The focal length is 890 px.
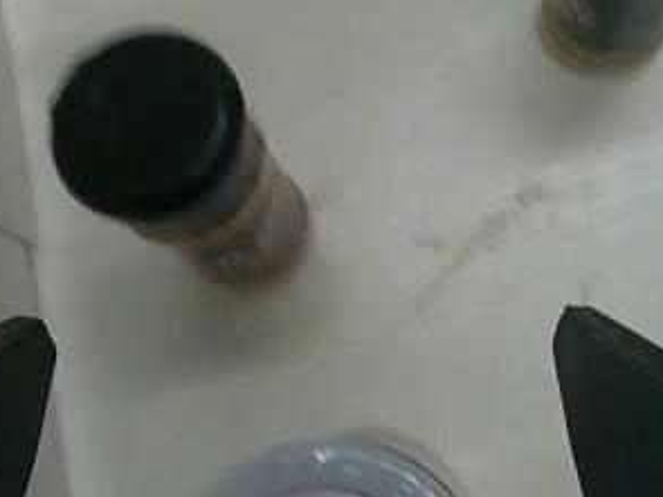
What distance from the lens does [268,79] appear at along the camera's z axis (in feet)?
0.94

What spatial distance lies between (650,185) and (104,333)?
0.568 ft

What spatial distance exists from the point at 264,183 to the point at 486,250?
9.0 cm

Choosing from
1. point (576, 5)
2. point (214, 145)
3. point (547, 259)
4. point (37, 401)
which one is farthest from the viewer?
point (547, 259)

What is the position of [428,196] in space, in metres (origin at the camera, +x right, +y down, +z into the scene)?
(0.030, -0.016, 0.273)

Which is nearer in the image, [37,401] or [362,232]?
[37,401]

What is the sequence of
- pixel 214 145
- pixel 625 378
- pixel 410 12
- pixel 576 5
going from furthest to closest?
pixel 410 12, pixel 576 5, pixel 214 145, pixel 625 378

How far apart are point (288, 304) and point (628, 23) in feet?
0.41

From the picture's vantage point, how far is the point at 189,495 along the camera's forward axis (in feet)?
0.86

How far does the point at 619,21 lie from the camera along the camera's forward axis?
0.24 meters

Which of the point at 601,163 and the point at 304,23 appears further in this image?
the point at 304,23

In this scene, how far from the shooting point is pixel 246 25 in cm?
29.1

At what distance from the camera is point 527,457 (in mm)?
254

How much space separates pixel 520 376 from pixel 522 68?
0.10m

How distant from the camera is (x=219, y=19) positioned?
0.961 feet

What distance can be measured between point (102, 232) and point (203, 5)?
0.08 meters

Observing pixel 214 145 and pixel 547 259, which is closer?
pixel 214 145

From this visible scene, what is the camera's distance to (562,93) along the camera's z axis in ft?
0.90

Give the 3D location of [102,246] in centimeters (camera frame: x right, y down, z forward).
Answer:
(-7.3, -0.1, 28.2)

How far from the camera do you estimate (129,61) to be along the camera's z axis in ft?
0.58

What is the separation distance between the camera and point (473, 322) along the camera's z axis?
26.4 cm

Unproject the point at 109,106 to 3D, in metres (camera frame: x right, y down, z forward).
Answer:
(-0.045, -0.029, 0.177)

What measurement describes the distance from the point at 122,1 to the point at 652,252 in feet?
0.63
